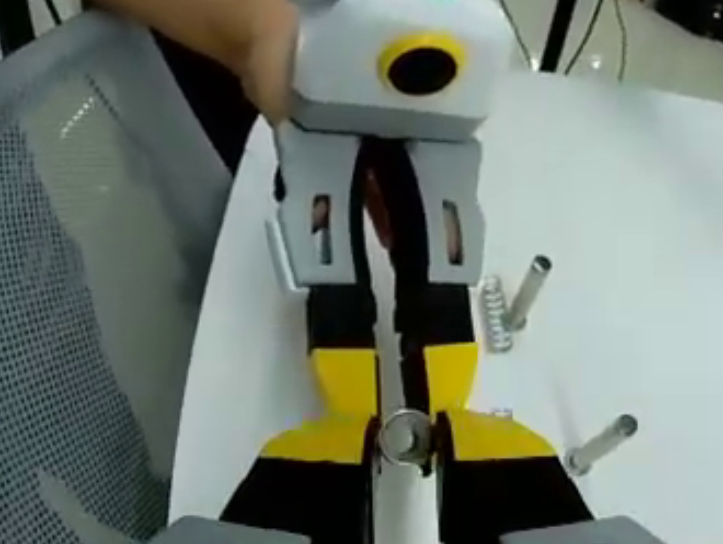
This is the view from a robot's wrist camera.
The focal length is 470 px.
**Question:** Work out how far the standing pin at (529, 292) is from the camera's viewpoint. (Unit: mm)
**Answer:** Seen from the camera, the standing pin at (529, 292) lies at a depth of 254 millimeters.

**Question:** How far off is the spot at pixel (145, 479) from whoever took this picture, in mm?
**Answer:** The spot at pixel (145, 479) has a depth from the camera of 230 millimeters.

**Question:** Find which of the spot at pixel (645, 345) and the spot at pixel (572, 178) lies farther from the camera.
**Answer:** Between the spot at pixel (645, 345) and the spot at pixel (572, 178), the one lying at greater depth is the spot at pixel (572, 178).

